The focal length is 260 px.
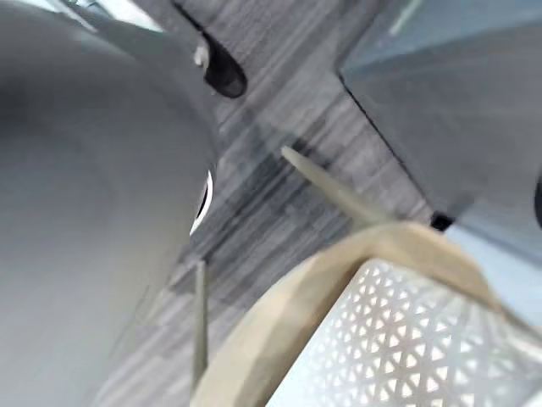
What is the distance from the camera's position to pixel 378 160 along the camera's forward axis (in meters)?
0.76

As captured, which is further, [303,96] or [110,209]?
[303,96]

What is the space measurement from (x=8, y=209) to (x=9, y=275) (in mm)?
22

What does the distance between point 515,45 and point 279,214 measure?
555 mm

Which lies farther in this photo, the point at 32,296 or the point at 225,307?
the point at 225,307

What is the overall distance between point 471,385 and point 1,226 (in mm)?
220

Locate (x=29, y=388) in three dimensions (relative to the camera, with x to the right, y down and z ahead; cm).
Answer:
(-9.6, 6.8, 9.6)

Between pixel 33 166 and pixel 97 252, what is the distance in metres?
0.04

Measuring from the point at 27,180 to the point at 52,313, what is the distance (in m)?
0.05

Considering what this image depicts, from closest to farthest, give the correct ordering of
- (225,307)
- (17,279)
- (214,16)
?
(17,279) < (214,16) < (225,307)

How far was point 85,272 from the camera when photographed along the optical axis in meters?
0.11

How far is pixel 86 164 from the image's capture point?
114 mm

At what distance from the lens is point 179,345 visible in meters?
0.86

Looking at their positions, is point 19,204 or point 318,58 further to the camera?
point 318,58

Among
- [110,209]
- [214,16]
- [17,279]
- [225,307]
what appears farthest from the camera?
[225,307]

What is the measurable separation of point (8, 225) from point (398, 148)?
74.5 centimetres

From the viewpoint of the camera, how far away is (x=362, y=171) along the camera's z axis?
74.9 cm

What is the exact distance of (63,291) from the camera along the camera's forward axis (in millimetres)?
101

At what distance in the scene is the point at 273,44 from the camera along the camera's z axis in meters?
0.60

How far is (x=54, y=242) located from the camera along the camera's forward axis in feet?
0.32

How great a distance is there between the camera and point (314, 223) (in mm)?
760

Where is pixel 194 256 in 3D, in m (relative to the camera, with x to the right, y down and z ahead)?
(-0.236, 0.128, 0.720)

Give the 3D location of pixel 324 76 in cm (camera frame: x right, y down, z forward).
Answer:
(11.8, -34.1, 65.4)
